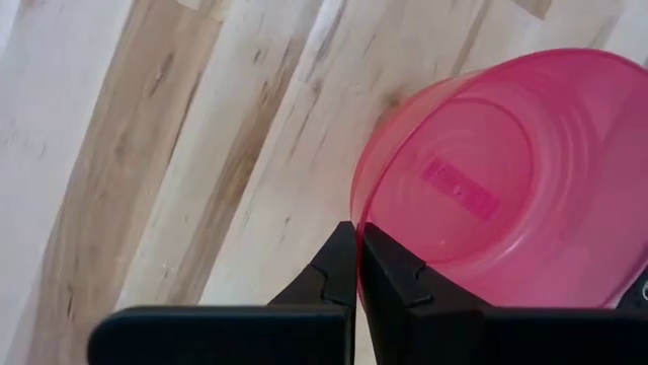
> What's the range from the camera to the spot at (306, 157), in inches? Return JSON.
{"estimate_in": 7.8}
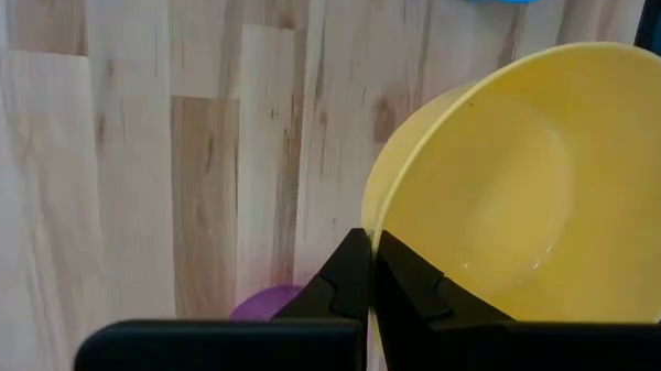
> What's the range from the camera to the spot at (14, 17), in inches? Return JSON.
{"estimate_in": 7.9}
